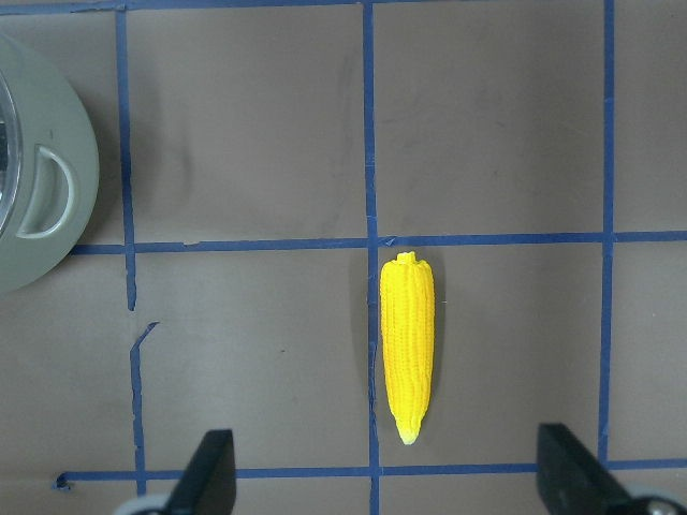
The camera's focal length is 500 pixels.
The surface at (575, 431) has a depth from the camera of 51 cm.
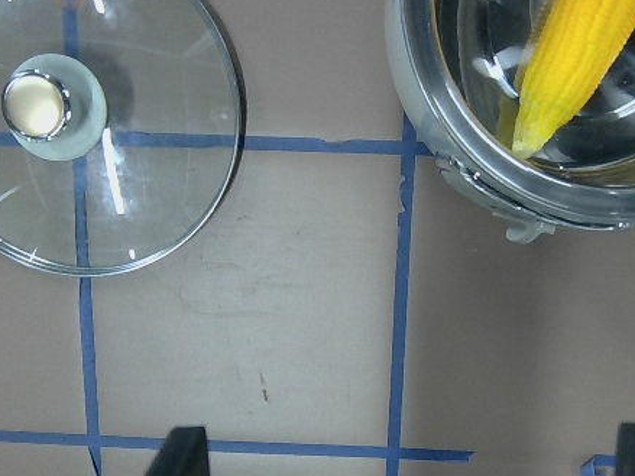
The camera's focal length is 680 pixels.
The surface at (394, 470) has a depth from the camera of 52 cm.
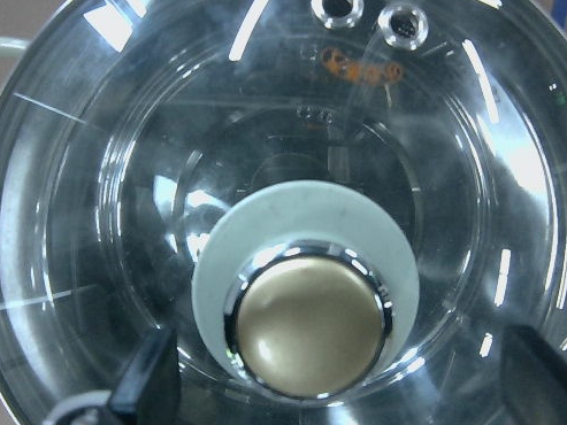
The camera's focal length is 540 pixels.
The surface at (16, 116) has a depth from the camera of 19 cm.
